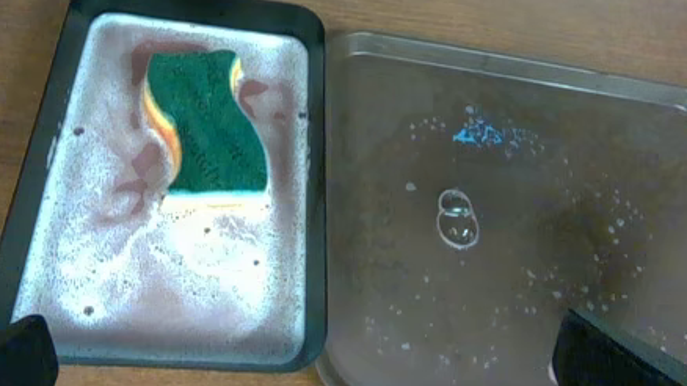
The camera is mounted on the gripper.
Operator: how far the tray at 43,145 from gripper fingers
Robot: That's about 296 millimeters.
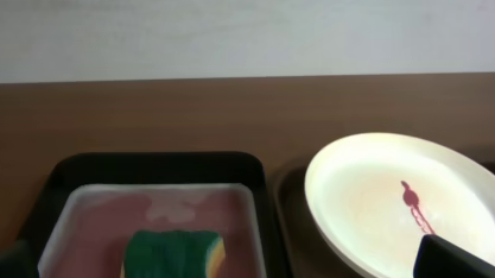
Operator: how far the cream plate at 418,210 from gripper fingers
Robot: That's about 308 millimeters.
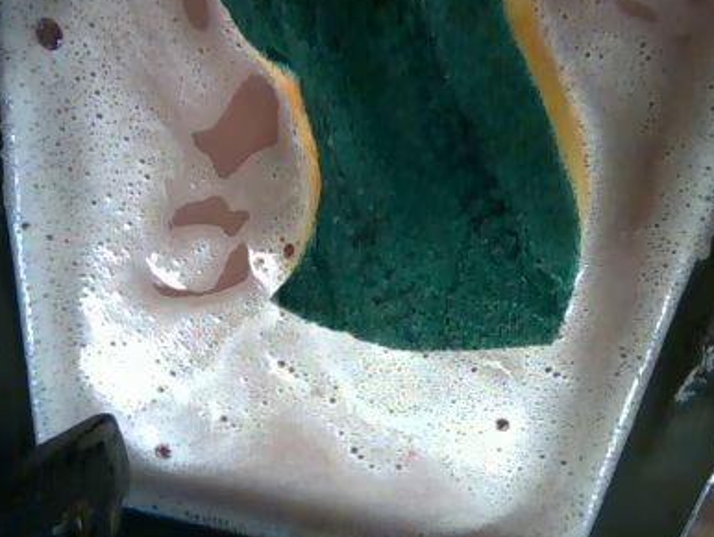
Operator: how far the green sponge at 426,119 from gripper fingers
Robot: That's about 59 millimeters.
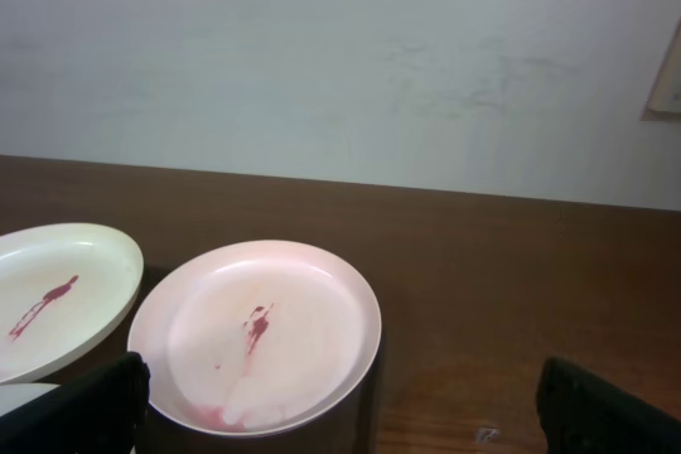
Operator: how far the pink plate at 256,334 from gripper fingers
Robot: That's about 244 millimeters.
